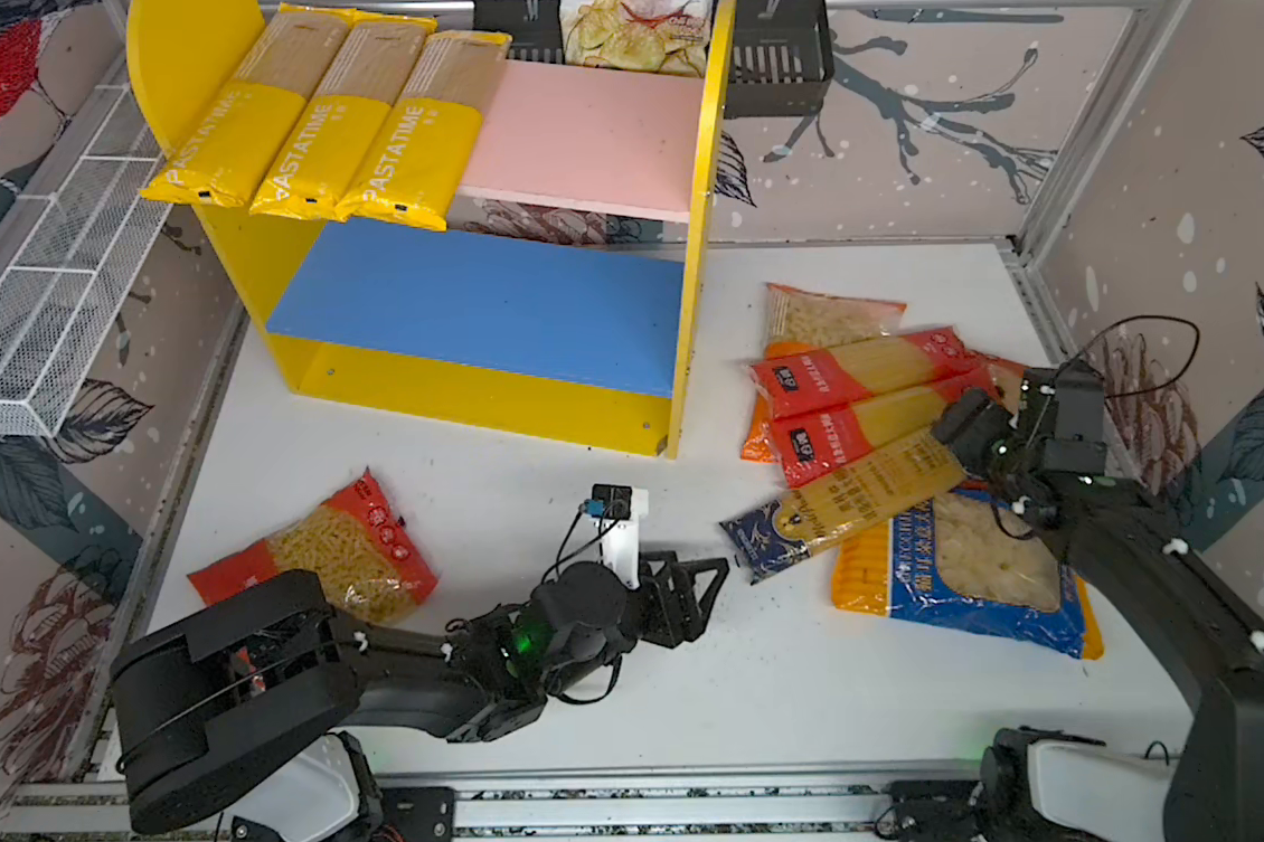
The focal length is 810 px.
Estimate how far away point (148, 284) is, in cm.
102.1
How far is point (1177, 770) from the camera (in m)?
0.46
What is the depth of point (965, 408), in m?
0.82
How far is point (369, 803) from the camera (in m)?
0.64
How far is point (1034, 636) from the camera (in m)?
0.83
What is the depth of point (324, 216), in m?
0.69
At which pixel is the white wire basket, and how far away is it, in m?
(10, 374), 0.706 m
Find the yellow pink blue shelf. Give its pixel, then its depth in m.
(560, 293), 0.997 m
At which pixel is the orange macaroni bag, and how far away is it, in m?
(795, 319), 1.092 m
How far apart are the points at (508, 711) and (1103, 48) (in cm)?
104.1
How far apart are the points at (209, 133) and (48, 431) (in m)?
0.29
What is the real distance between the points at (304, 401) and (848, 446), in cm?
69.3
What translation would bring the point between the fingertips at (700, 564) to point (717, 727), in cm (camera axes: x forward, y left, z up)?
0.3, -1.7, -16.4
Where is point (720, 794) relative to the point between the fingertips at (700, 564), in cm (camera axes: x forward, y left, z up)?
-3.4, -1.5, -21.0
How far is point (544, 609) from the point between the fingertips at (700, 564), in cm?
23.6
